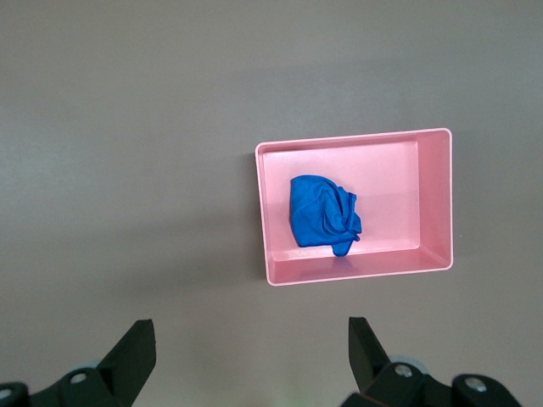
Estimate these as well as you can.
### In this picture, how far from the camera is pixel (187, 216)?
62.8 centimeters

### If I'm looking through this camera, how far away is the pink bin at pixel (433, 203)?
59.6 centimeters

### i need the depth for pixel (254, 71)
59.3 centimeters

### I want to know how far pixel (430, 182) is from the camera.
59.3 centimeters

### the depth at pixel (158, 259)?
63.9 centimeters

